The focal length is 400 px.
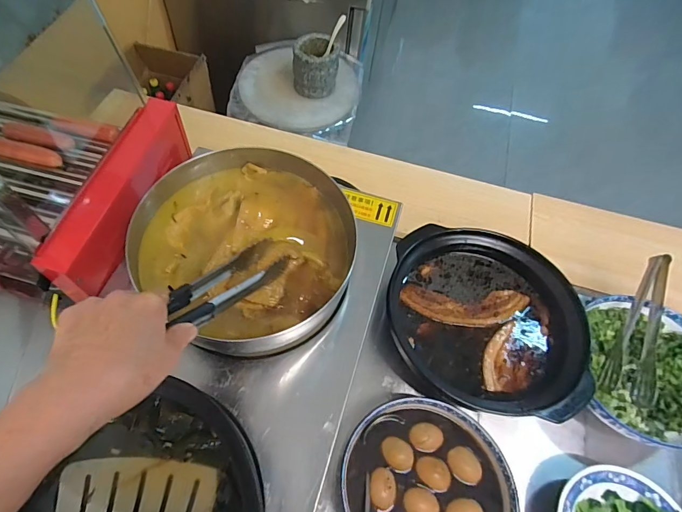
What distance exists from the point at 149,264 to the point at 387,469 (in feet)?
1.390

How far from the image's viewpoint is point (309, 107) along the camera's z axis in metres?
1.249

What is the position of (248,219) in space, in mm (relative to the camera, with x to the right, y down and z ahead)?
(-136, -54, 566)

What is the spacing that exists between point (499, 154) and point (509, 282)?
1.437m

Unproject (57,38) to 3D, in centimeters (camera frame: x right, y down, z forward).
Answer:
(-77.1, -59.2, 99.7)

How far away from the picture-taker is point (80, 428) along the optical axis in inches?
9.21

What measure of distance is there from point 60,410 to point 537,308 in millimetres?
665

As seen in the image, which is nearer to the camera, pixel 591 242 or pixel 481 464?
pixel 481 464

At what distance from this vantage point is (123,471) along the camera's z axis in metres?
0.413

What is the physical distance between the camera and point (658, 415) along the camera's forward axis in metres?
0.634

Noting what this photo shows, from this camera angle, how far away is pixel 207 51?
1535 mm

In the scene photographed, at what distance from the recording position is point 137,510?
0.395 metres

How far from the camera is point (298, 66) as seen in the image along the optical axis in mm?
1164

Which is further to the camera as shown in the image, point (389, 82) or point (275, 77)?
point (389, 82)

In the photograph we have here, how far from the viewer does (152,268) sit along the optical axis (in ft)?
1.681

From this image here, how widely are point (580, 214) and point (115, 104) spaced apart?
103.3 cm

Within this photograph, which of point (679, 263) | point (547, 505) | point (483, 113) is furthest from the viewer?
point (483, 113)

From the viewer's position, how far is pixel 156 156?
61.5 cm

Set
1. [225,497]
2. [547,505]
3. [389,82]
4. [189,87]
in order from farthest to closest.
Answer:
[389,82] > [189,87] > [547,505] > [225,497]

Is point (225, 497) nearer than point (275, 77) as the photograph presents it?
Yes

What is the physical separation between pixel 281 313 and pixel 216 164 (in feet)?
0.841

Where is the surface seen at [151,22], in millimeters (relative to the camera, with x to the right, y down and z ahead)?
(-641, -788, 1276)

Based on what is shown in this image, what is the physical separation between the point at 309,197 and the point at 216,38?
1.267 metres
